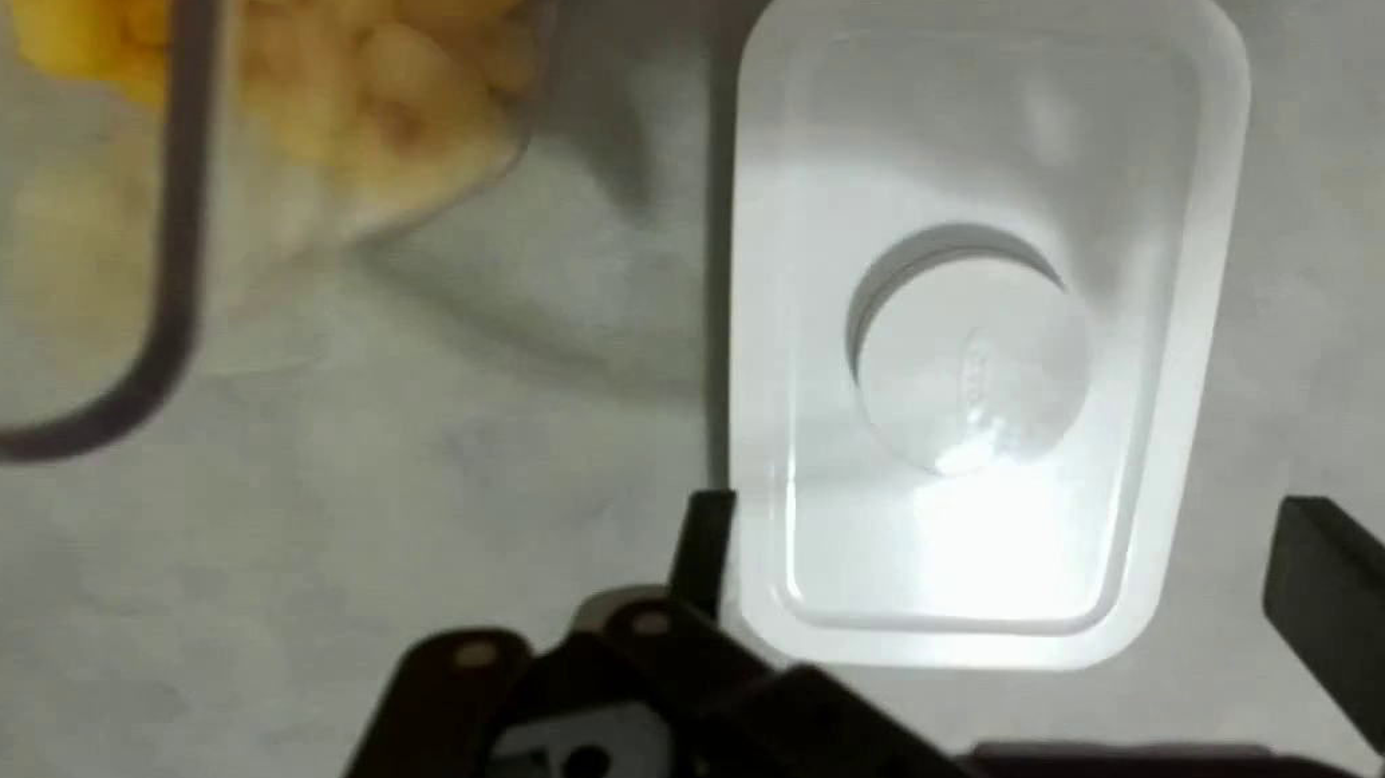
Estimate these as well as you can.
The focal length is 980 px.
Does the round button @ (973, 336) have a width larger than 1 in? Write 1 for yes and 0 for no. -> 1
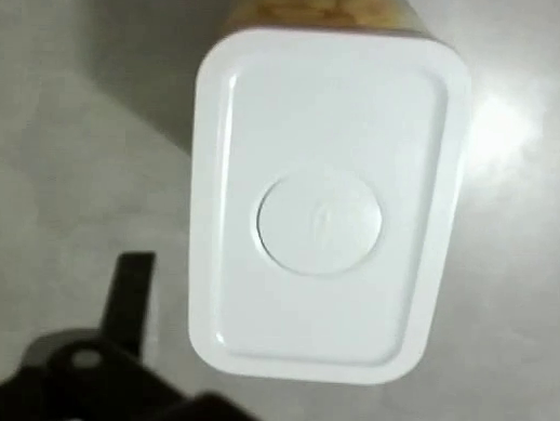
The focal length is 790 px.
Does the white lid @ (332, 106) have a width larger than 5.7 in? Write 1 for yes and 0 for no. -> 0
